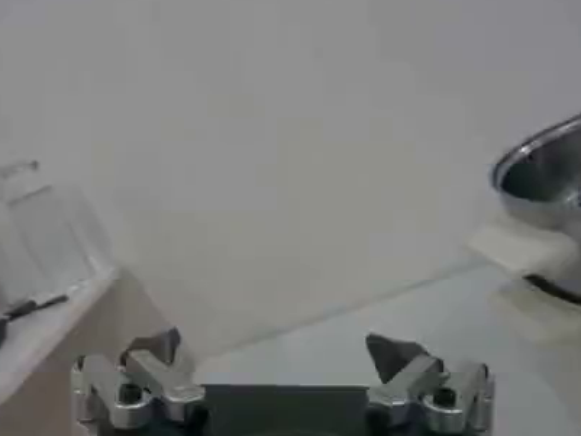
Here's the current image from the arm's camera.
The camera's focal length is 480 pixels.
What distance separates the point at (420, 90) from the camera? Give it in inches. 27.2 in
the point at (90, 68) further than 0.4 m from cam yep
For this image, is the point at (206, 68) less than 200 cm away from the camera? yep
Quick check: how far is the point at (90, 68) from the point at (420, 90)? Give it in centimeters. 48.3 cm
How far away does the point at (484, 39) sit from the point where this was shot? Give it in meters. 0.671 m
